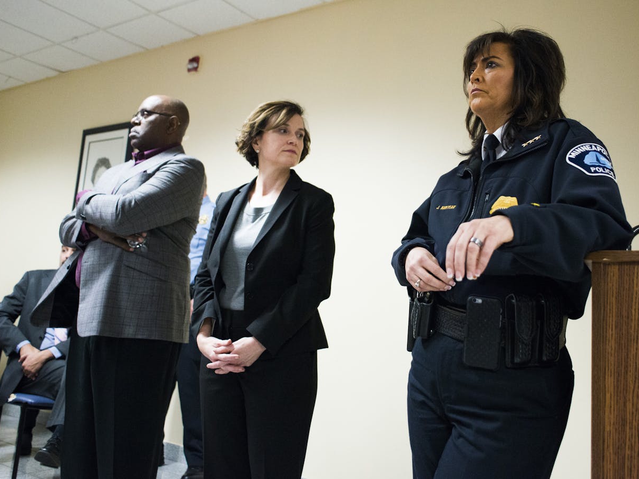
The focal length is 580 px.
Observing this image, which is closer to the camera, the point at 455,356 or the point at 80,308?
the point at 455,356

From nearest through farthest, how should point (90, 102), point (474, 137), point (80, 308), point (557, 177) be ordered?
point (557, 177), point (474, 137), point (80, 308), point (90, 102)

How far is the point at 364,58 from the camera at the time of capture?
352 centimetres

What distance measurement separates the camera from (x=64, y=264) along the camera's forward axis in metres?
2.02

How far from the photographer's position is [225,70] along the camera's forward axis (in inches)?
167

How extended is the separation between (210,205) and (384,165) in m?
1.18

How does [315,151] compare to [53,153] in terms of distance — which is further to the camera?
[53,153]

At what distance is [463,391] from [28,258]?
5101 mm

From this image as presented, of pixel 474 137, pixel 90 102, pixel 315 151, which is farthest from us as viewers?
pixel 90 102

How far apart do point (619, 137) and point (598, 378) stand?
2.19 meters

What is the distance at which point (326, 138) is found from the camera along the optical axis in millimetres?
3629

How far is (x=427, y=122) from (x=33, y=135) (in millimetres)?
4132

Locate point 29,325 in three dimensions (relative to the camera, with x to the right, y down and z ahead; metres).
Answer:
(-1.95, 0.58, 3.89)

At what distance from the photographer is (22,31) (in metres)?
4.62

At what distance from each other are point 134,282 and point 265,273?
1.47 feet

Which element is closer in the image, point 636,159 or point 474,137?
point 474,137

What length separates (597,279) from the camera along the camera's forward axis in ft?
2.90

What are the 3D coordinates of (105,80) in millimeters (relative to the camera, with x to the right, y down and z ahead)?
(-1877, -1395, 5057)

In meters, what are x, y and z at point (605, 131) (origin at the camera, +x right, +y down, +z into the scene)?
(1.35, -0.51, 2.72)

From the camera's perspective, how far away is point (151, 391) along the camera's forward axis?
187 cm

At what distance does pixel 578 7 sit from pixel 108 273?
2537mm

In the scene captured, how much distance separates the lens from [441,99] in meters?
3.17

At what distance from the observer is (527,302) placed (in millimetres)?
1061
